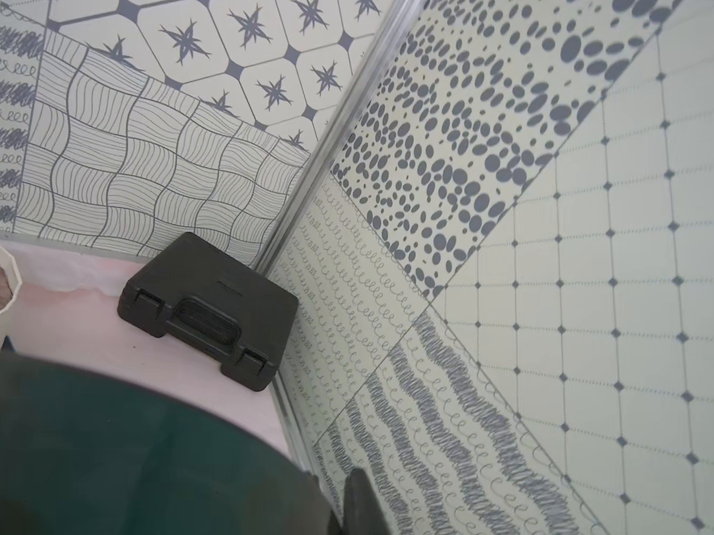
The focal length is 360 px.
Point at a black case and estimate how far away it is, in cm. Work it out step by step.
Location: (193, 296)
Opposite edges: (143, 268), (285, 346)
Size in the image = sqrt((285 - 143)^2 + (346 - 268)^2) = 162 px
True size ≈ 22.7 cm
Distance = focal length * true size / size in the image = 360 * 22.7 / 162 = 50.4 cm
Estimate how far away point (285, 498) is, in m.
0.057
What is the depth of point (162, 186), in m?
0.578
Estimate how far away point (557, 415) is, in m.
0.332
